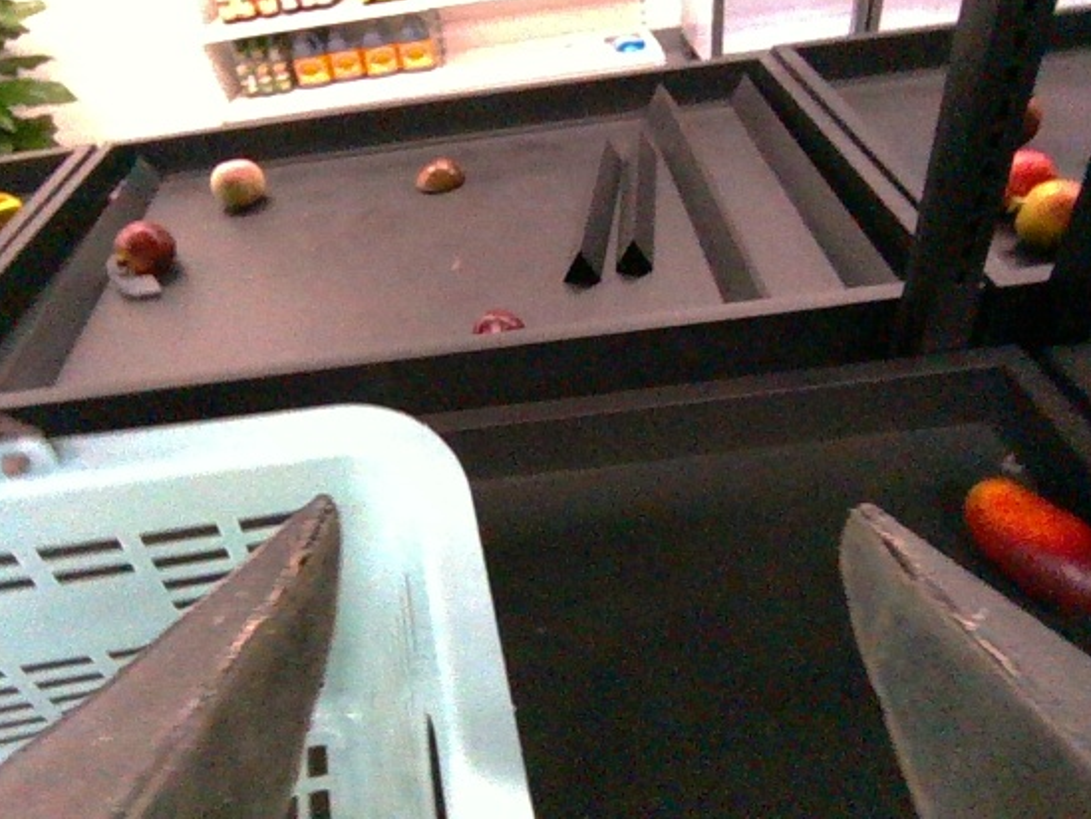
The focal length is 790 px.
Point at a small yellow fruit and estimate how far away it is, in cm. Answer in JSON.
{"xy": [1046, 213], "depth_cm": 90.0}
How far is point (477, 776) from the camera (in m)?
0.185
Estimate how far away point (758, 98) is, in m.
1.300
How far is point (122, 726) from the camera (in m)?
0.062
